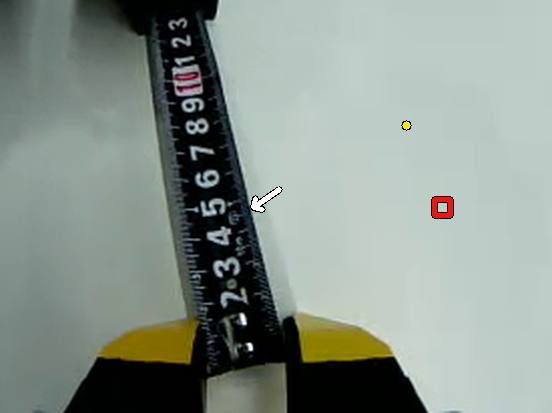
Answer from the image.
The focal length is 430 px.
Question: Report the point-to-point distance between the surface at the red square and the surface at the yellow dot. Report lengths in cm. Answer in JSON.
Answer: {"estimate_cm": 3.5}

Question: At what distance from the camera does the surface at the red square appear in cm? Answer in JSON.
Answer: {"estimate_cm": 14.9}

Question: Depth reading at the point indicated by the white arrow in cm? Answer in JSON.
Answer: {"estimate_cm": 14.6}

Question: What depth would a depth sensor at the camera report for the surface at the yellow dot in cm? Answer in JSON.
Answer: {"estimate_cm": 15.7}

